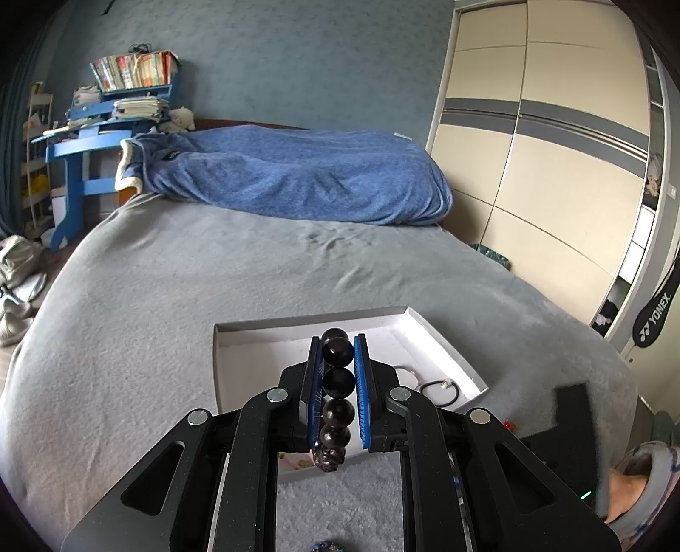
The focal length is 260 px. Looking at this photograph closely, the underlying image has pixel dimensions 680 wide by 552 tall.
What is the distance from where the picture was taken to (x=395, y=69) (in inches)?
57.58

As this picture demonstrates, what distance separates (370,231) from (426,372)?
2.115 ft

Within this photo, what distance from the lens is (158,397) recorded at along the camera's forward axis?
0.205 metres

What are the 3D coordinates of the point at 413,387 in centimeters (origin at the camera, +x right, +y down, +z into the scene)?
(9.2, 13.4, 29.9)

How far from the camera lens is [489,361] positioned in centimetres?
37.1

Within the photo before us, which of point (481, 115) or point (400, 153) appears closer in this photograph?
point (400, 153)

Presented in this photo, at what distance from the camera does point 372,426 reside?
0.068m

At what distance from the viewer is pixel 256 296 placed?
419 mm

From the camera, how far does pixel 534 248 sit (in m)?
1.150

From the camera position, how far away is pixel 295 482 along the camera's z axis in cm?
17.5

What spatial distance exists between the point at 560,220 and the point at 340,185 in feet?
3.760

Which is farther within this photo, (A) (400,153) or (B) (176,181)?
(A) (400,153)

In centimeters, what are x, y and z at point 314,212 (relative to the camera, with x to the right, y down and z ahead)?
(-9.3, -25.0, 93.7)

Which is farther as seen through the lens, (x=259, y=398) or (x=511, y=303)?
(x=511, y=303)

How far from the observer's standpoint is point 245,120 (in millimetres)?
1358

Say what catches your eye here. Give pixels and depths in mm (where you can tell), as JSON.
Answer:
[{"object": "grey bedspread", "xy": [149, 297], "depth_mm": 334}, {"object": "dark large-bead bracelet", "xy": [339, 384]}, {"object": "black racket bag", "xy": [655, 316]}, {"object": "white tray", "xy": [442, 340], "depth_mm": 349}]

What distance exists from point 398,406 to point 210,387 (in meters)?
0.244

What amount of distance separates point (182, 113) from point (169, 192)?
81.1 cm
